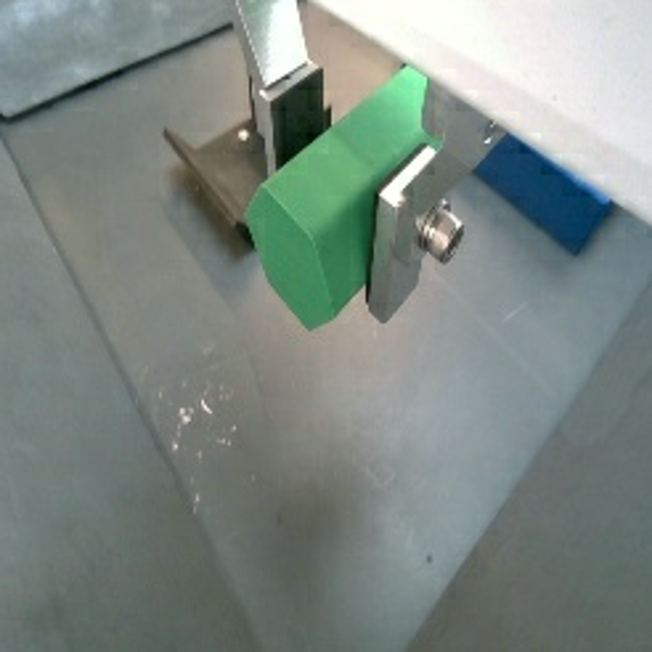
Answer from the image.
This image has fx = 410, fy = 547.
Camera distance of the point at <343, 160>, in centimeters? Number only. 12.2
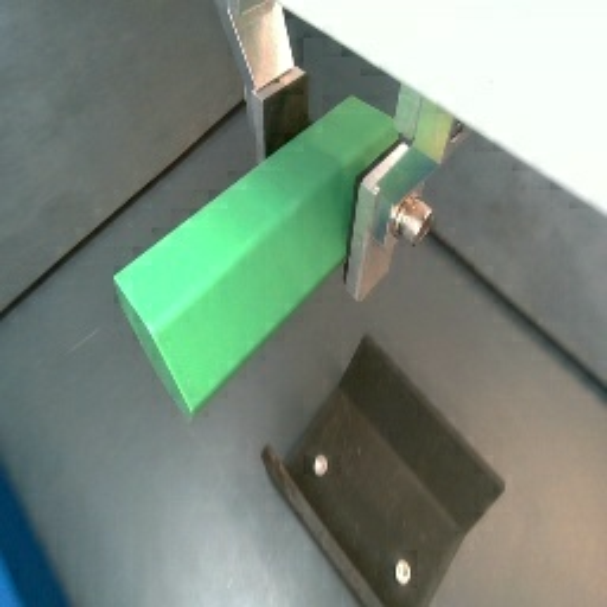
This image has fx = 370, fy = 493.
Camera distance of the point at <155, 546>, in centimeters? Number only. 26.5
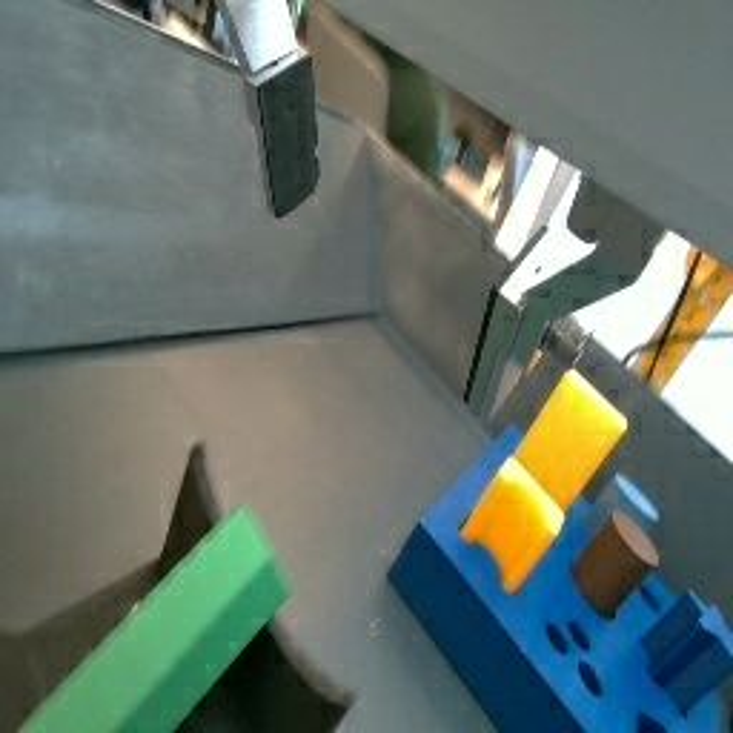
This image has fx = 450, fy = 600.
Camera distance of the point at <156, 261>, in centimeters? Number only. 38.1
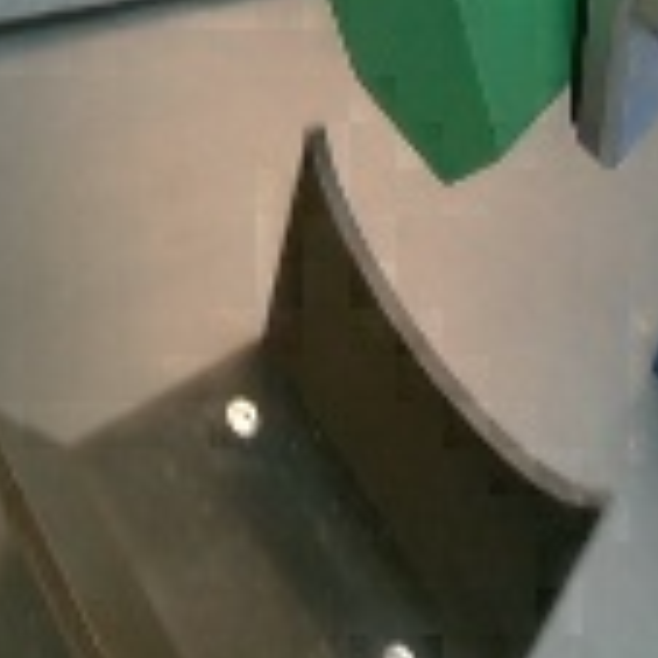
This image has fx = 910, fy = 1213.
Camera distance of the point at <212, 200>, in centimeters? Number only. 36.0
